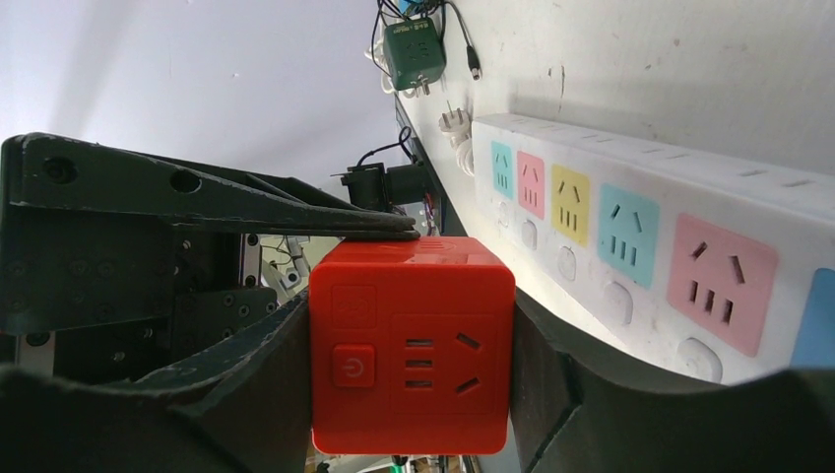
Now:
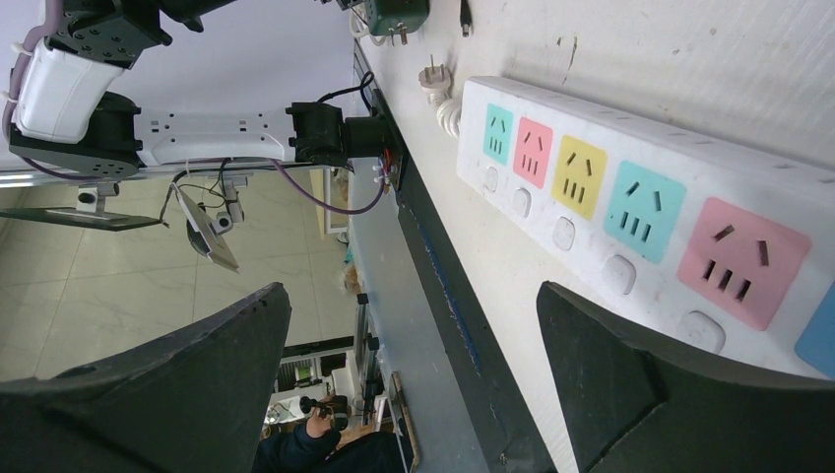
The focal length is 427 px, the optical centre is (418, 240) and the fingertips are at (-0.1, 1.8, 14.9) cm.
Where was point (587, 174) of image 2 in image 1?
[576, 201]
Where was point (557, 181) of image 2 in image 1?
[554, 211]
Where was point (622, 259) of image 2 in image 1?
[618, 286]
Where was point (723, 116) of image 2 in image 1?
[701, 126]
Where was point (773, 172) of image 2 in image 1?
[737, 181]
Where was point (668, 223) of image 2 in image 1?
[649, 244]
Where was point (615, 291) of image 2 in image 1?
[617, 321]
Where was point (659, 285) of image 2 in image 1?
[653, 311]
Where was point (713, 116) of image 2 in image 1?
[692, 127]
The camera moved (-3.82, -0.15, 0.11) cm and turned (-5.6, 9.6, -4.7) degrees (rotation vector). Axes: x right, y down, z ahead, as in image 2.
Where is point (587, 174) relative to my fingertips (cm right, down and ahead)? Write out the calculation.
Match in image 1: (576, 201)
Lens distortion: small
Corrected for the turn = (576, 201) rotated by (5.6, -9.6, 4.7) degrees = (504, 171)
Disparity in x = 504 - 587 = -83 px
Pixels from centre = 504 - 418 = 86 px
Depth = (focal length · move right - pixels from centre · move ahead) / disparity = (427 · (-3.82) - 86 · 0.11) / (-83) = (-1631.14 - 9.46) / (-83) = -1640.6 / (-83) = 19.8 cm
Right of the camera = (x - centre x) · depth / focal length = (587 - 418) · 19.8 / 427 = 7.8 cm
Down from the camera = (y - centre y) · depth / focal length = (174 - 240) · 19.8 / 427 = -3.1 cm
Offset = (right, down, depth) - fingertips = (7.8, -3.1, 19.8) - (-0.1, 1.8, 14.9) = (7.9, -4.9, 4.9) cm
Would the fingertips close on that exact spot? no
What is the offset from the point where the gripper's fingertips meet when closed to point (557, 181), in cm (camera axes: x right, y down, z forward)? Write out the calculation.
Match in image 1: (554, 211)
Lens distortion: small
Corrected for the turn = (554, 211) rotated by (5.6, -9.6, 4.7) degrees = (483, 179)
Disparity in x = 483 - 557 = -74 px
Pixels from centre = 483 - 418 = 65 px
Depth = (focal length · move right - pixels from centre · move ahead) / disparity = (427 · (-3.82) - 65 · 0.11) / (-74) = (-1631.14 - 7.15) / (-74) = -1638.29 / (-74) = 22.1 cm
Right of the camera = (x - centre x) · depth / focal length = (557 - 418) · 22.1 / 427 = 7.2 cm
Down from the camera = (y - centre y) · depth / focal length = (181 - 240) · 22.1 / 427 = -3.1 cm
Offset = (right, down, depth) - fingertips = (7.2, -3.1, 22.1) - (-0.1, 1.8, 14.9) = (7.3, -4.9, 7.2) cm
Would the fingertips close on that exact spot? no
